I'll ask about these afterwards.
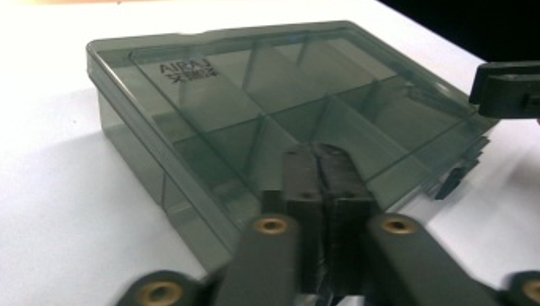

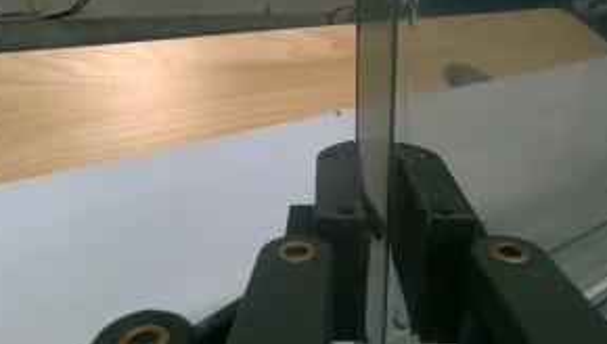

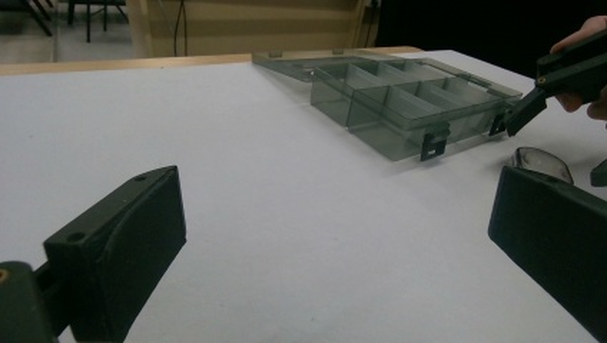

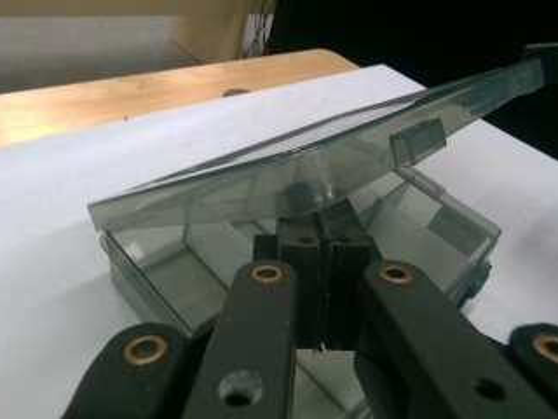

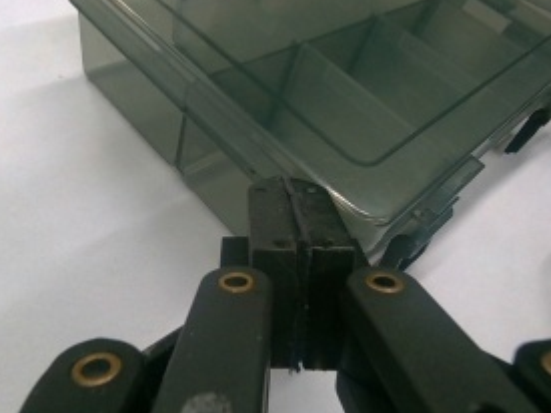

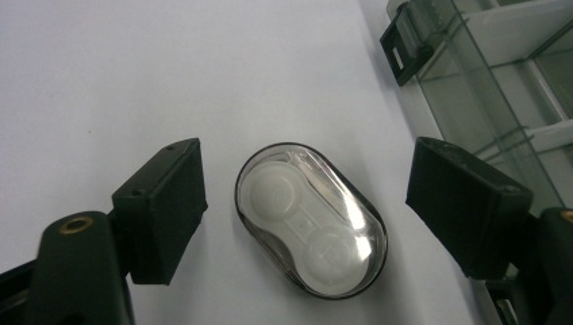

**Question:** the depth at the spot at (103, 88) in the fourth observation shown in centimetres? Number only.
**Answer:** 35.9

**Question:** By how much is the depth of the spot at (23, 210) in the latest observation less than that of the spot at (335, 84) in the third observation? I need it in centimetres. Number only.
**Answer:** 16.9

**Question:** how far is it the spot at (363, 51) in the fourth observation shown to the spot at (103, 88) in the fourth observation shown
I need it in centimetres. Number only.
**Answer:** 96.2

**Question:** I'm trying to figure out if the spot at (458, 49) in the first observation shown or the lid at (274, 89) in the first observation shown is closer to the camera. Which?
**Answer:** lid at (274, 89) in the first observation shown

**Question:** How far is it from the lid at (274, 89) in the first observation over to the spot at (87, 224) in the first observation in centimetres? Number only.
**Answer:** 10.6

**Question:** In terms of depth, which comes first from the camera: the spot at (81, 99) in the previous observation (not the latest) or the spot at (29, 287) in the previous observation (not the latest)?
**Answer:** spot at (29, 287) in the previous observation (not the latest)

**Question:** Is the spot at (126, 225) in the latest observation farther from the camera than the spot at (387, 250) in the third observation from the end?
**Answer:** no

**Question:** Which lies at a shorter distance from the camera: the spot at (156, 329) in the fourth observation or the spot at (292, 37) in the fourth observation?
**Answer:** spot at (156, 329) in the fourth observation

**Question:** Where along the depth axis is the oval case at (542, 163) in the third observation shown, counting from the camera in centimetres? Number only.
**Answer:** 26.2

